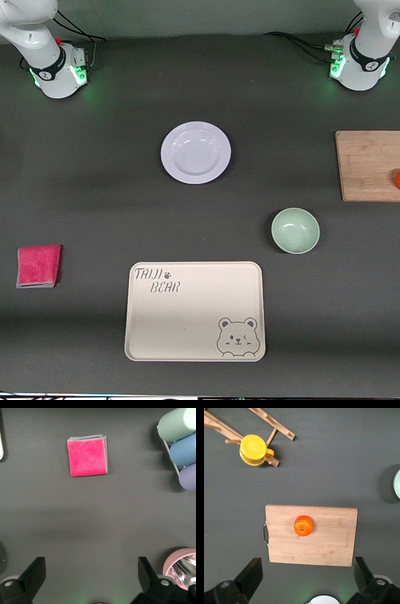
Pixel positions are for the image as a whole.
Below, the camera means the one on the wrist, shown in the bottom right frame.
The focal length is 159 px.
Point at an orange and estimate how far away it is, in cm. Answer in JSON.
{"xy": [303, 525], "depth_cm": 52.6}
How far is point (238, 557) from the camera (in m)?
0.65
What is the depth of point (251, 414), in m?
0.50
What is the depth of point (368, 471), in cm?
53.3
